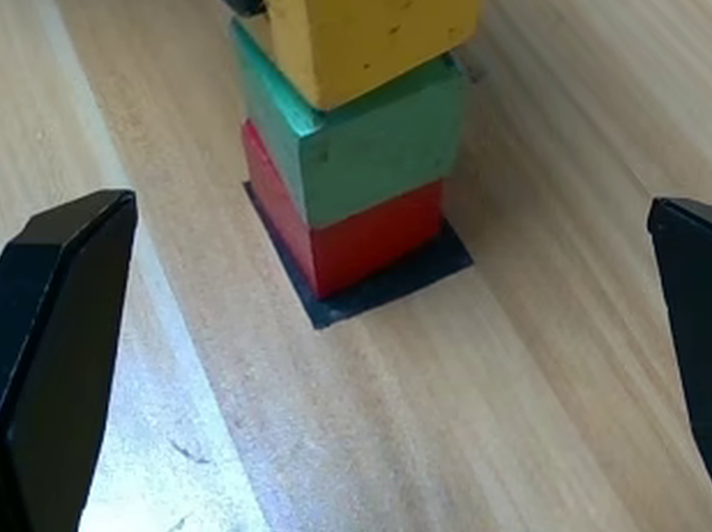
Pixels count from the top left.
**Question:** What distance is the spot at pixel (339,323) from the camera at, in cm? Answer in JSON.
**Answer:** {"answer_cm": 25.4}

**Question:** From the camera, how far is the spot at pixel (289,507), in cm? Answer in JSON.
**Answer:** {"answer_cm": 22.9}

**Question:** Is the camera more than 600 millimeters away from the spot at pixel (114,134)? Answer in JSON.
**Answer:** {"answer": false}

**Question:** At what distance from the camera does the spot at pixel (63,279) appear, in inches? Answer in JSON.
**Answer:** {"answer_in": 3.9}

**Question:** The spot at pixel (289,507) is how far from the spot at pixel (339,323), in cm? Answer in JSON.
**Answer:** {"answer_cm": 5.2}

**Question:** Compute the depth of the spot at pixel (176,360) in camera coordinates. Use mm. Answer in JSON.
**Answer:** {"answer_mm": 249}

